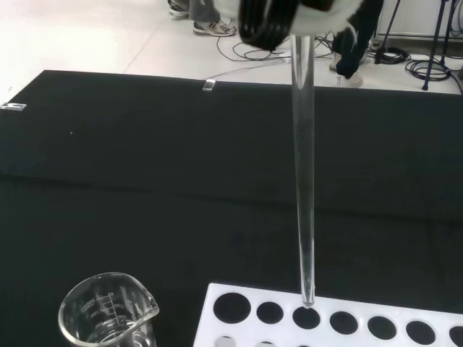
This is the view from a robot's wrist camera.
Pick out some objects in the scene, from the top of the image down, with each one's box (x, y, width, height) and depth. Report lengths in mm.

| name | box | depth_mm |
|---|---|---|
| black tripod | [375, 0, 83, 90] | 2647 |
| black cable | [368, 48, 42, 17] | 2692 |
| black cable | [405, 59, 58, 36] | 2537 |
| gray sneaker | [336, 72, 27, 16] | 2486 |
| clear glass beaker | [59, 273, 100, 74] | 397 |

